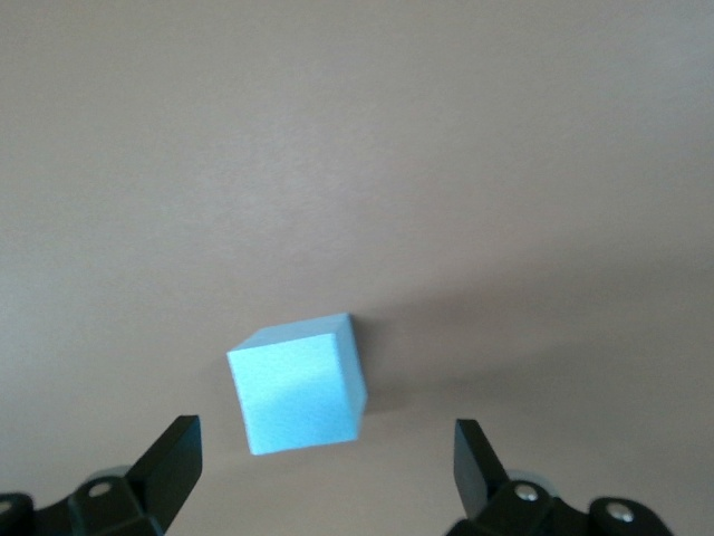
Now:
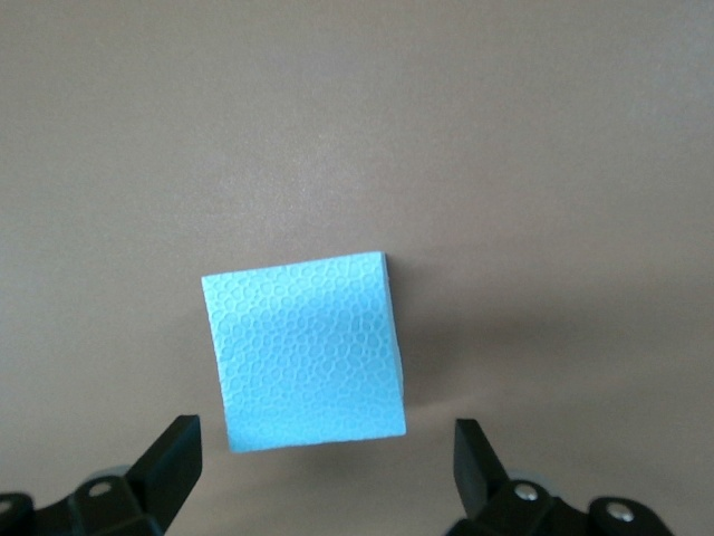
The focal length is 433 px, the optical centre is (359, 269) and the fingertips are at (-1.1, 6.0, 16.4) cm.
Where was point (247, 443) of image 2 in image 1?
[262, 451]
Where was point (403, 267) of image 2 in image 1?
[364, 321]
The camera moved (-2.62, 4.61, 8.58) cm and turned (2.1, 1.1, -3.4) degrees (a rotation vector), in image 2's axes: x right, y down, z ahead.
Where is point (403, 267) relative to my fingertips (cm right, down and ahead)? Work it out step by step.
Match in image 1: (364, 321)
Lens distortion: small
With the camera's turn undone = (364, 321) rotated by (-2.1, -1.1, 3.4) degrees = (352, 337)
Shift in y = 337 - 267 = 70 px
Pixels from centre = 337 - 269 = 68 px
Depth = (focal length × move down - pixels from centre × move ahead) / shift = (433 × 4.61 - 68 × 8.58) / 70 = (1996.13 - 583.44) / 70 = 1412.69 / 70 = 20.2 cm
Right of the camera = (x - centre x) × depth / focal length = (403 - 359) × 20.2 / 433 = 2.1 cm
Down from the camera = (y - centre y) × depth / focal length = (267 - 269) × 20.2 / 433 = -0.1 cm
From the fingertips = (right, down, depth) - fingertips = (2.1, -0.1, 20.2) - (-1.1, 6.0, 16.4) = (3.2, -6.1, 3.8) cm
Between the fingers? no
